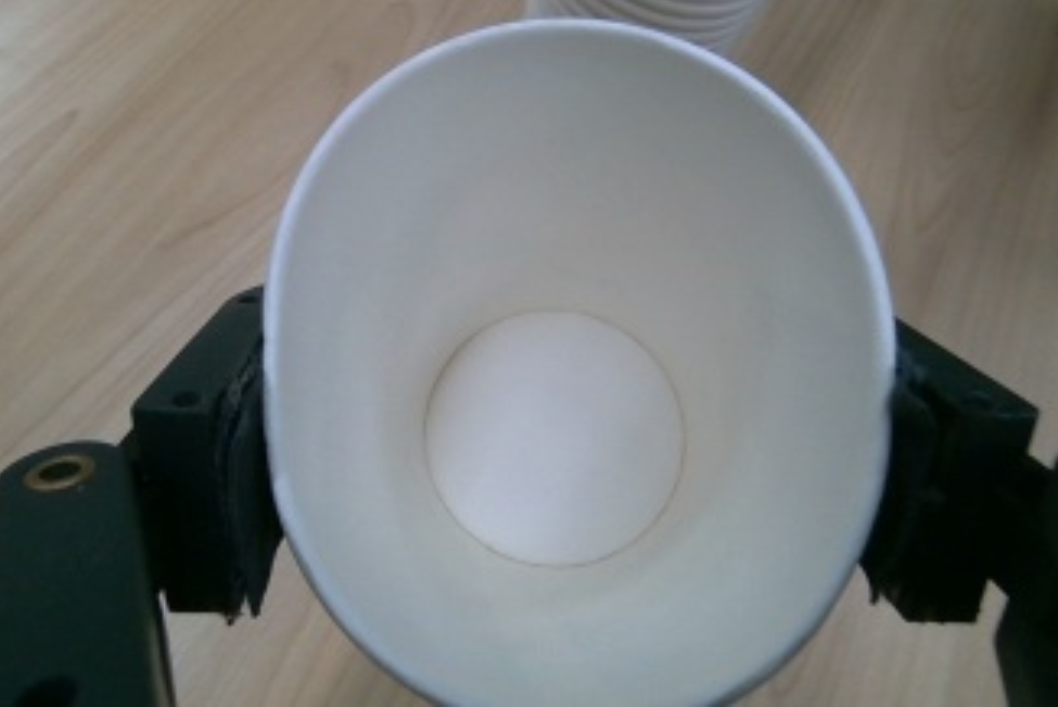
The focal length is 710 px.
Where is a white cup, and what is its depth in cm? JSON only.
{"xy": [581, 350], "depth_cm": 13.2}
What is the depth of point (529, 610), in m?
0.094
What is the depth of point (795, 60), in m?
0.305
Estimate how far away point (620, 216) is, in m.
0.103
